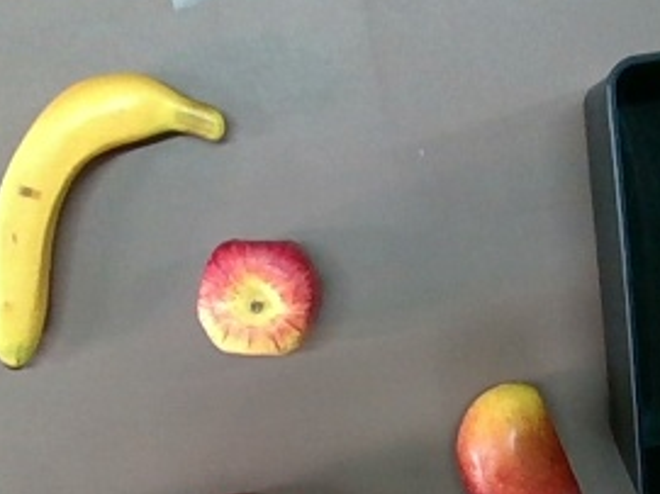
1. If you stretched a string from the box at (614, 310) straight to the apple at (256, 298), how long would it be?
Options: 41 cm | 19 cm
19 cm
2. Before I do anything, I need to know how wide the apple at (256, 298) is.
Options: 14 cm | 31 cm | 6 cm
6 cm
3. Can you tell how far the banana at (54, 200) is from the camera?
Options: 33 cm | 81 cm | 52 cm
52 cm
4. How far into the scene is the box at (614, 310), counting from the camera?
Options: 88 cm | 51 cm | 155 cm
51 cm
